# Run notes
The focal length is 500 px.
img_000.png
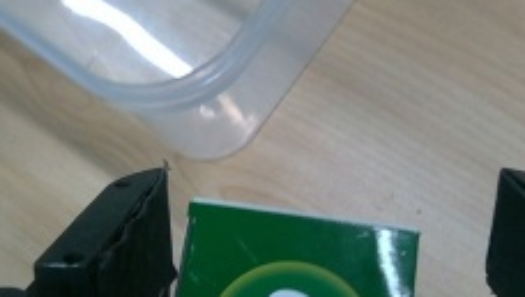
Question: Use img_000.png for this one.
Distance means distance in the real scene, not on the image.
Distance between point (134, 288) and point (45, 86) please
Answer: roughly 8 inches

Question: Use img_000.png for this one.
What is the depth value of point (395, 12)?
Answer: roughly 10 inches

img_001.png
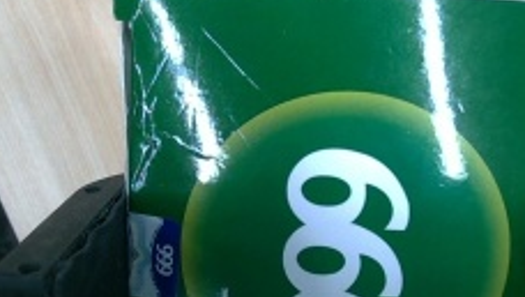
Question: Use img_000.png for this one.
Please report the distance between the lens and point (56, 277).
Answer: roughly 3 inches

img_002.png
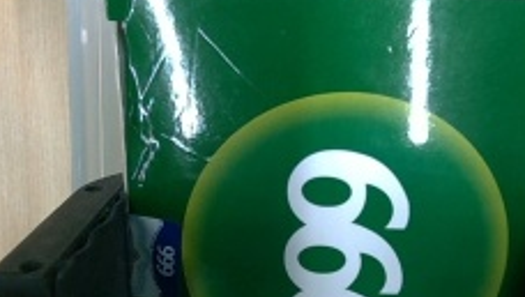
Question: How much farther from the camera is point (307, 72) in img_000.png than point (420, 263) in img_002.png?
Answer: 7 inches

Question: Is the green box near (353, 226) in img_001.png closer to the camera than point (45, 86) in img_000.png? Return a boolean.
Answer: true

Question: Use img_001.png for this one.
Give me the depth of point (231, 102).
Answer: roughly 3 inches

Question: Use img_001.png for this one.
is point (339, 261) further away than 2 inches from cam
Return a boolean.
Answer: true

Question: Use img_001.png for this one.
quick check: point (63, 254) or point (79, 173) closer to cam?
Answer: point (63, 254)

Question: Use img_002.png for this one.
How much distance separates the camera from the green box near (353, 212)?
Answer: roughly 3 inches

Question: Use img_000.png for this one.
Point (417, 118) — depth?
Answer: roughly 10 inches

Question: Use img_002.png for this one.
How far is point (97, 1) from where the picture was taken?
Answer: roughly 8 inches

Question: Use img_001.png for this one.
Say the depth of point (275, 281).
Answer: roughly 3 inches

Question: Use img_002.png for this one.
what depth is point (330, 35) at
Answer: roughly 3 inches

